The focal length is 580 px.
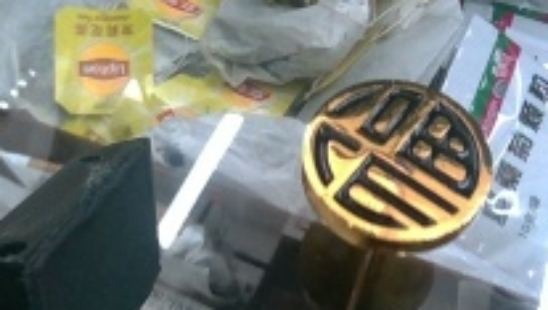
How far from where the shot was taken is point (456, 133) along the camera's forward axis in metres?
0.099

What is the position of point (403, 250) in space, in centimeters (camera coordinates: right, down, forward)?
(2.1, 1.6, 9.2)

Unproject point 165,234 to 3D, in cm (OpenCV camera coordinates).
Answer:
(-2.5, 1.9, 13.8)

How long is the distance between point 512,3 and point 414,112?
12.4 cm

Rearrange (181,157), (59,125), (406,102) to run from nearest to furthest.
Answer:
1. (406,102)
2. (181,157)
3. (59,125)

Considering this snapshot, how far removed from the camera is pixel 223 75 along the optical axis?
0.172 meters

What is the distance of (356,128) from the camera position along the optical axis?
10.0cm

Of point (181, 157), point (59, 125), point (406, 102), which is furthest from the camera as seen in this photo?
point (59, 125)

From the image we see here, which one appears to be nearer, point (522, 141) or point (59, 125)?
point (522, 141)

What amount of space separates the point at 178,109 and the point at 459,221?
0.098m

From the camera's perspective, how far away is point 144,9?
185 mm

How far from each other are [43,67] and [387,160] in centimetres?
11.4

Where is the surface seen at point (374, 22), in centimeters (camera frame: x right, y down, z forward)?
(3.1, -4.1, 17.5)

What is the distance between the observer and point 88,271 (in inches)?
3.14

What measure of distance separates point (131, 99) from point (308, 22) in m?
0.056

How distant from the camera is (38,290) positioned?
0.226 feet

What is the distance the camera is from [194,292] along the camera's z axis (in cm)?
14.2

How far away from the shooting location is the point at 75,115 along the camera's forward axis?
0.171 meters

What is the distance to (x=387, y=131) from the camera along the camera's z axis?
0.100 metres

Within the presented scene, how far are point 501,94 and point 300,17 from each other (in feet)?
0.190

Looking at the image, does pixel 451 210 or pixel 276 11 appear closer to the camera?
pixel 451 210

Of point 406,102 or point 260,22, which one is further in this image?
point 260,22

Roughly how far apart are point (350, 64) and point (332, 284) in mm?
65
